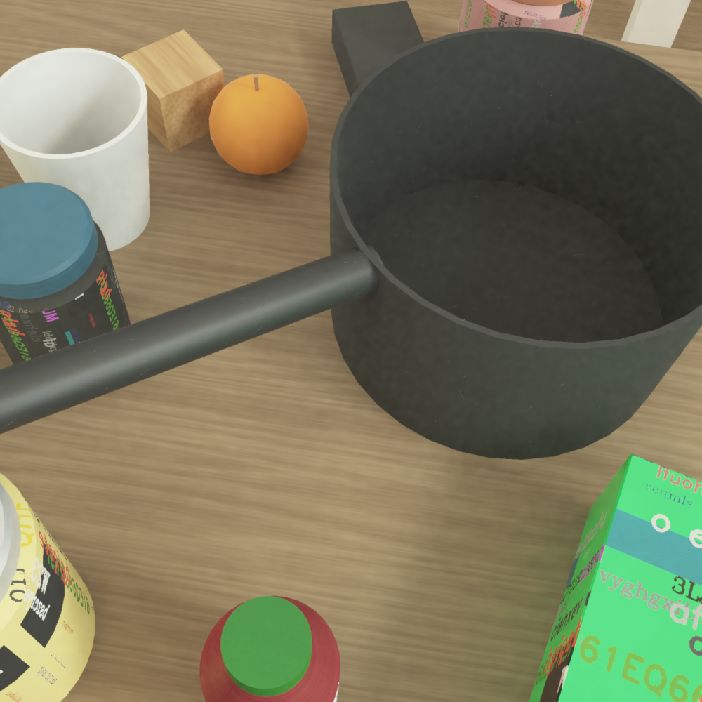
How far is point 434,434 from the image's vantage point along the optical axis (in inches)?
18.00

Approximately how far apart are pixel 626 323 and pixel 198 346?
0.27 metres

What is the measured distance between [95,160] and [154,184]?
10.5cm

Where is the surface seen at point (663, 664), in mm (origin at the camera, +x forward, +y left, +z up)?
(343, -122, -122)

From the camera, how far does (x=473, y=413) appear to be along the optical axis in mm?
423

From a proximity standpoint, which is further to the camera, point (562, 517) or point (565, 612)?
point (562, 517)

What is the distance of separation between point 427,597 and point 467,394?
9.9 centimetres

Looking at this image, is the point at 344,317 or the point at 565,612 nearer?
the point at 565,612

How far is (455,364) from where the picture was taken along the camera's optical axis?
39.3 centimetres

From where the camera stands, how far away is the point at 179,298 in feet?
1.66

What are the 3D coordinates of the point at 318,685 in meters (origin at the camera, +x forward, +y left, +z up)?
(0.309, 0.011, -0.117)

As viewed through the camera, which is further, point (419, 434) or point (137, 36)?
point (137, 36)

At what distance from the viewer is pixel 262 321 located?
357 mm

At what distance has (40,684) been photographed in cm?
35.5

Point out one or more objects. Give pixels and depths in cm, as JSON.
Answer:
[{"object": "cup", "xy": [78, 120], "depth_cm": 51.0}, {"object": "pot", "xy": [485, 229], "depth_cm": 53.6}]

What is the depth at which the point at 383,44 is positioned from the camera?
1.916 feet

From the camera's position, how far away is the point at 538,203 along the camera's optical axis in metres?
0.55

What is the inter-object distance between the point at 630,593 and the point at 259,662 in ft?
0.52
